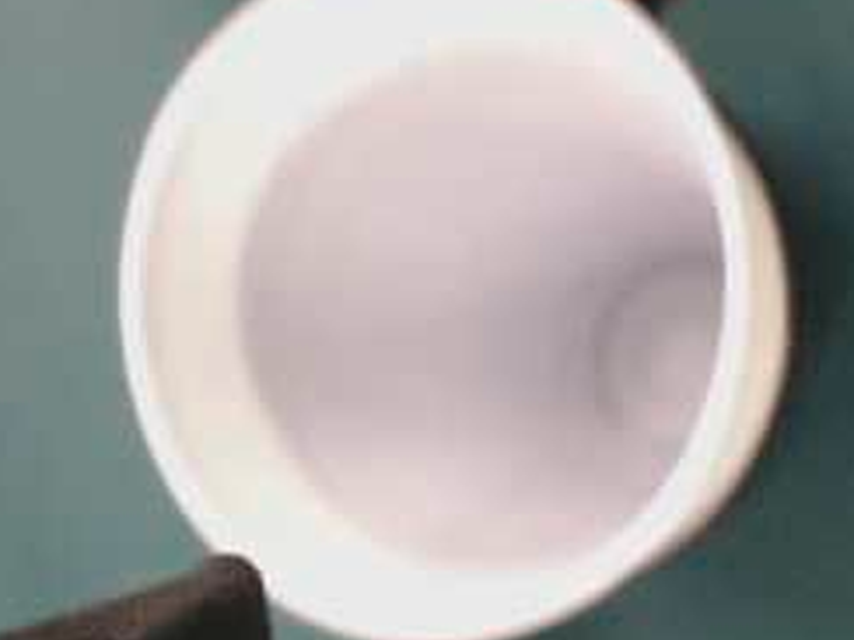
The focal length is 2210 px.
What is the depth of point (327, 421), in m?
0.274
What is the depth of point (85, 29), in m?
0.334
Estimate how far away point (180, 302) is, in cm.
26.0
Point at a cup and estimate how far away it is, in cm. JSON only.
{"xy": [453, 306], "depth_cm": 29.6}
